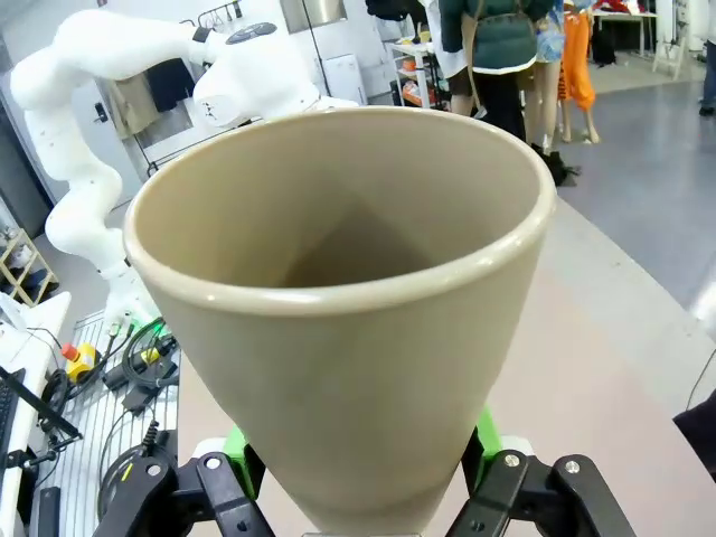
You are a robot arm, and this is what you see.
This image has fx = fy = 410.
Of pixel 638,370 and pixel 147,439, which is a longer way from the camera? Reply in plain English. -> It would be pixel 638,370.
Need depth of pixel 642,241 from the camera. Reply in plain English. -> 1.68 meters.
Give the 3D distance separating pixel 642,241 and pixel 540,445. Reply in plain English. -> I'd say 1.82 meters.
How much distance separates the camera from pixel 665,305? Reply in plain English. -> Depth: 1.39 meters.
